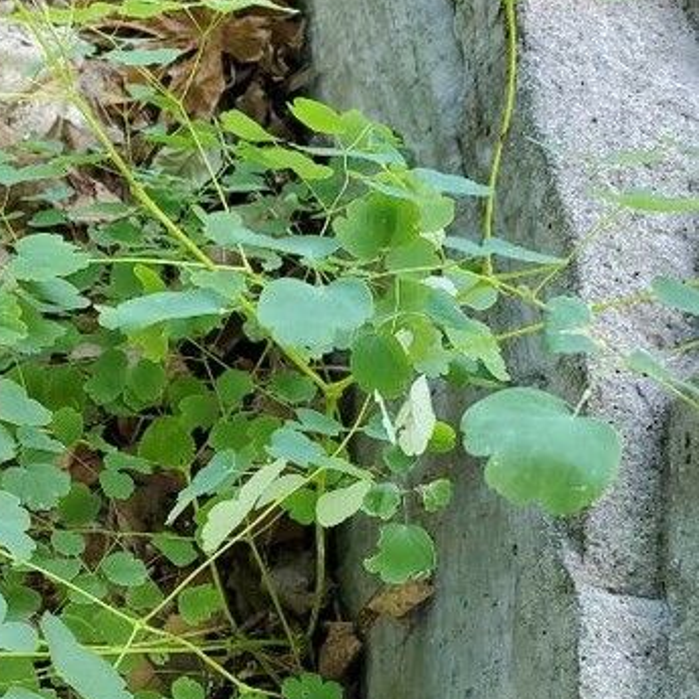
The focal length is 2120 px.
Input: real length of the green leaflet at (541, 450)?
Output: ~40 millimeters
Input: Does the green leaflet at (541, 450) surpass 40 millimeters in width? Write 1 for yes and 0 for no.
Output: 0
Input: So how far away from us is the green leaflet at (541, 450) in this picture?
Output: ~521 millimeters
